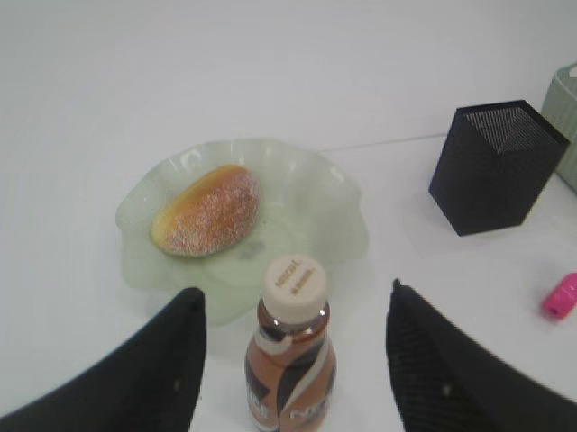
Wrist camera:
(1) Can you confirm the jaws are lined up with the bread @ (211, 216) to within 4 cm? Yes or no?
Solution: No
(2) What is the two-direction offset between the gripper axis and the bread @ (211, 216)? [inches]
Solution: In the gripper's own frame, pointing the fingers straight at the bread @ (211, 216) calls for a shift of 2.8 in to the left and 3.0 in down.
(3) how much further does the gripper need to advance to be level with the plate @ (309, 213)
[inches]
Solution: Close to 12.1 in.
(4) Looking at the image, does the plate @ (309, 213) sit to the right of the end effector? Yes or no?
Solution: Yes
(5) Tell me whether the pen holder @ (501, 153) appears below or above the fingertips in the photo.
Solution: In the photo, the pen holder @ (501, 153) is above the fingertips.
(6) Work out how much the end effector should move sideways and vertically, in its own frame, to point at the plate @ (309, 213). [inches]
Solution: The sideways and vertical offset from the gripper's axis to the plate @ (309, 213) is 0.6 in to the right and 3.8 in down.
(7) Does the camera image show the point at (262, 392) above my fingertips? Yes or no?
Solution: No.
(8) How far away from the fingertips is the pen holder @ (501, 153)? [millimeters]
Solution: It's 321 mm.
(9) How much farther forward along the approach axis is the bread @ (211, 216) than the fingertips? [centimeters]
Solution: 25.2 cm from the fingertips.
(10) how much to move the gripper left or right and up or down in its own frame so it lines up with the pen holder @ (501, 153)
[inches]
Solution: It's 6.9 in to the right and 1.0 in down in the gripper's frame.
